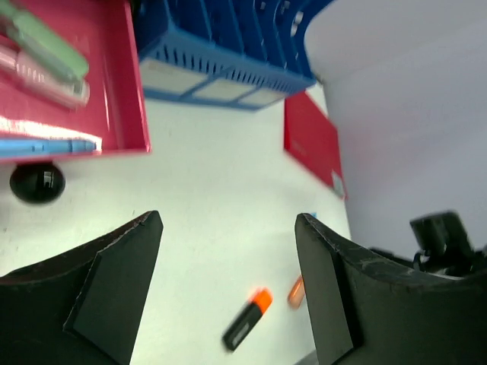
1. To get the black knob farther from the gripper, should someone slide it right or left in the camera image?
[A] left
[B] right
A
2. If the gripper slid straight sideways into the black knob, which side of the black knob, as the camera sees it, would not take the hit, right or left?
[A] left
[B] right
A
